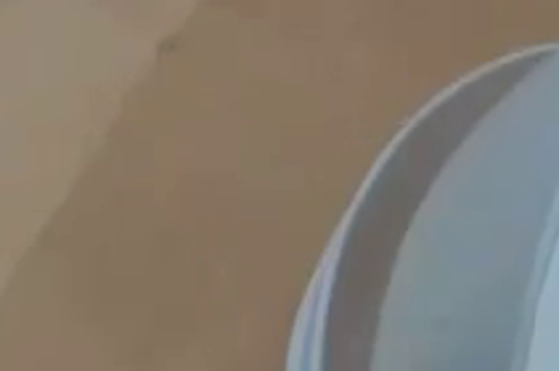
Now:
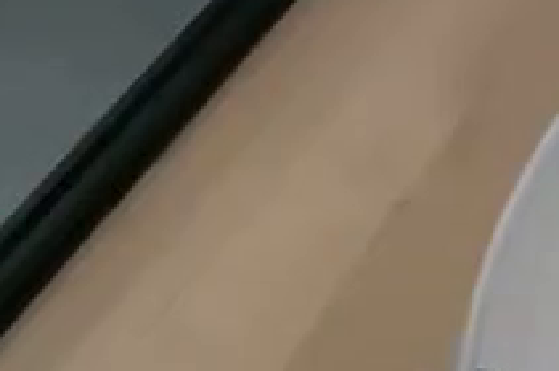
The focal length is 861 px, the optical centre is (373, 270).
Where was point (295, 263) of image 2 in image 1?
[32, 120]
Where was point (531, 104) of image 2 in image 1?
out of view
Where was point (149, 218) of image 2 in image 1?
out of view
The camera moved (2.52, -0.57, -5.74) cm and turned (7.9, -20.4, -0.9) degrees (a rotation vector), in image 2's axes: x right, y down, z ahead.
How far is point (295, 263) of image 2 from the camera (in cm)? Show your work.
Match in image 1: (32, 120)
Lens distortion: small
Without the rotation = (32, 120) rotated by (-7.9, 20.4, 0.9) degrees = (359, 245)
Disparity in x = 359 − 295 = 64 px
Pixels from centre = 359 − 373 = -14 px
Depth = (focal length × move right − pixels from centre × move ahead) ÷ disparity = (861 × 2.52 − (-14) × (-5.74)) ÷ 64 = (2169.72 − 80.36) ÷ 64 = 2089.36 ÷ 64 = 32.6 cm
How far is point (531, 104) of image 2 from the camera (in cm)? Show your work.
Match in image 1: out of view, so can't triangulate
Depth ≈ 35.9 cm
